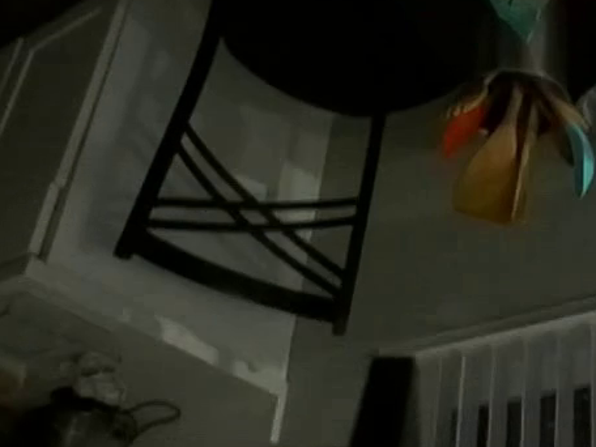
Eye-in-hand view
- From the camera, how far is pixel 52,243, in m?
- Depth: 2.000 m.
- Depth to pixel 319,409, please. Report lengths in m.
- Roughly 2.154 m.
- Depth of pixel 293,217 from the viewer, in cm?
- I'd say 217.1 cm.
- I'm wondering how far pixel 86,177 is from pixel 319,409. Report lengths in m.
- About 0.686 m.
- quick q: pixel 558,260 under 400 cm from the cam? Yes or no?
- yes
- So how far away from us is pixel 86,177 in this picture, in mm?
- 2102 mm.
